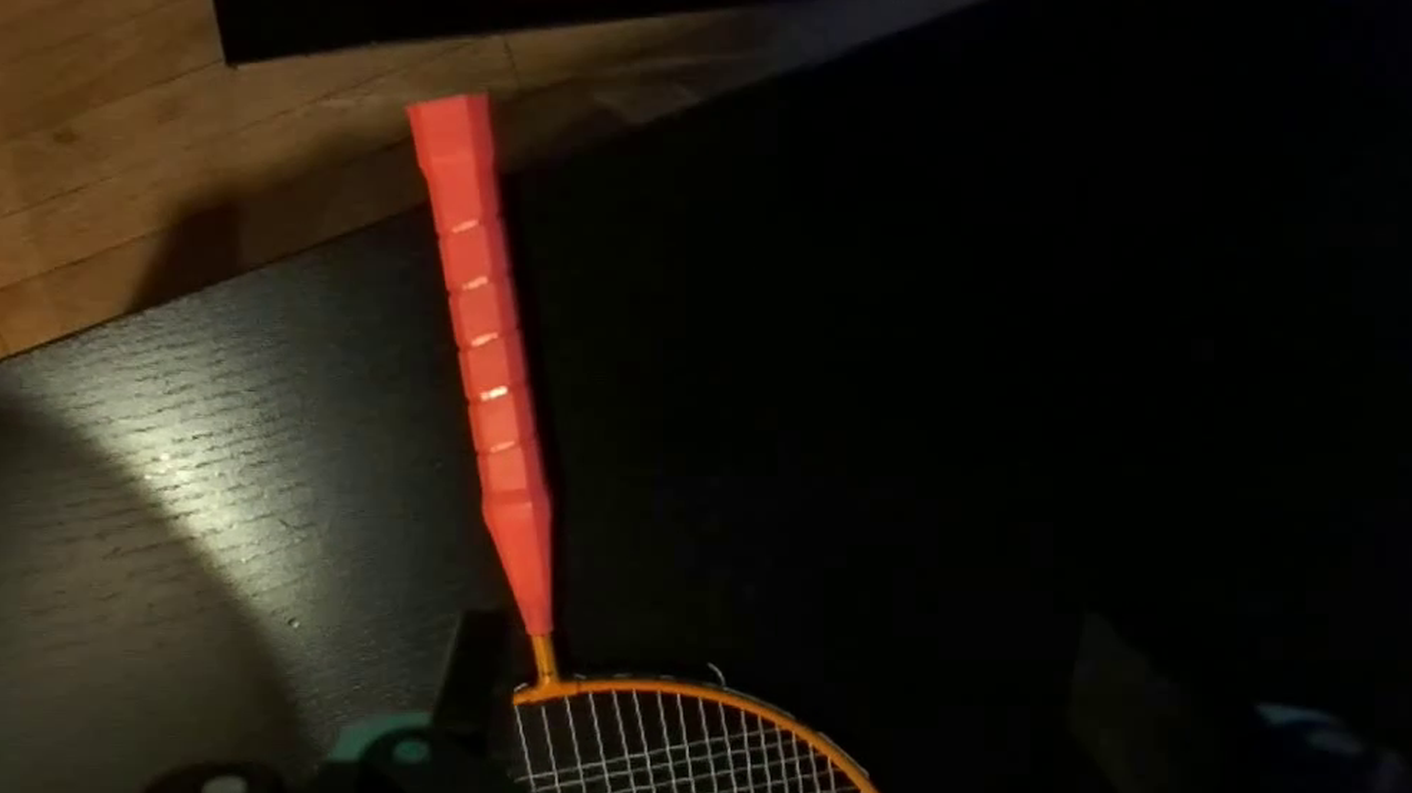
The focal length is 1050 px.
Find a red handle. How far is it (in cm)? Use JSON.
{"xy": [451, 121], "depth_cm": 36.1}
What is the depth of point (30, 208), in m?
1.167
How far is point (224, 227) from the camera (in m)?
1.180
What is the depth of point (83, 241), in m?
1.179
